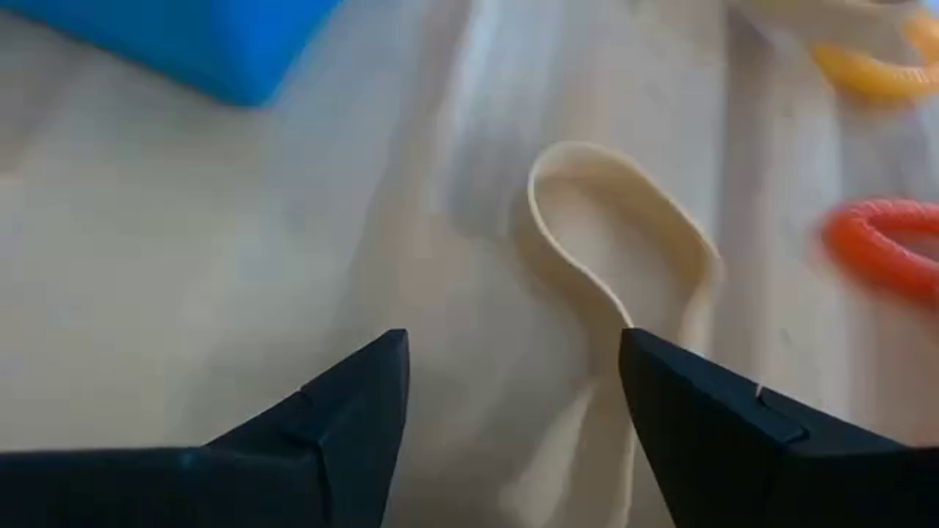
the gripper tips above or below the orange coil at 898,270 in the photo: below
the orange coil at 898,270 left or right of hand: right
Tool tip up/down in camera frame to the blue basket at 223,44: up
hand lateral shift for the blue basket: left 6.7 cm
